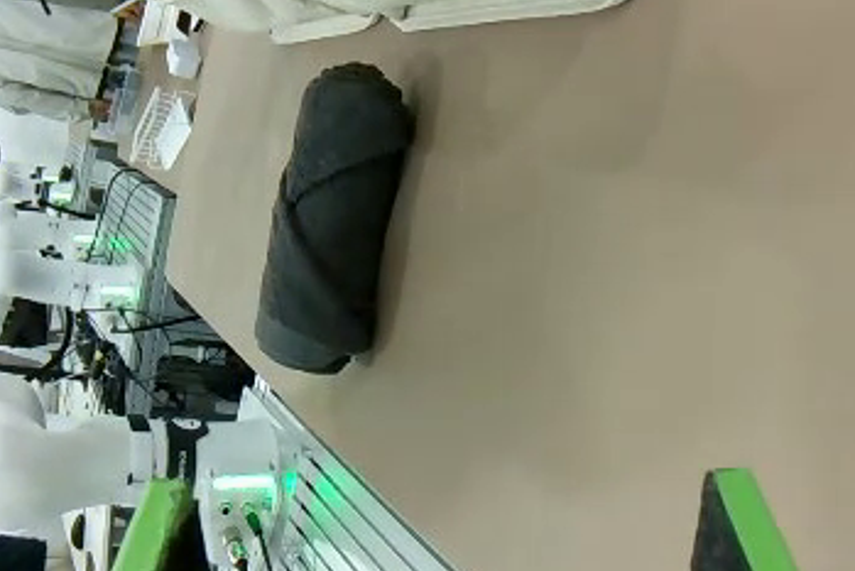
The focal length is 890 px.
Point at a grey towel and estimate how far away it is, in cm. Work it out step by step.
Pixel: (334, 226)
Edge pixels: (306, 370), (364, 64)
Apparent size = √((364 − 306)² + (370 − 64)²) = 311 px
Physical size ≈ 21.0 cm
Depth = focal length × physical size ÷ apparent size = 890 × 21.0 ÷ 311 = 60.1 cm
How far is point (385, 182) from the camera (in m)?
0.595
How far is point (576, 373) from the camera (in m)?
0.431
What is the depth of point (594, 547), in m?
0.399
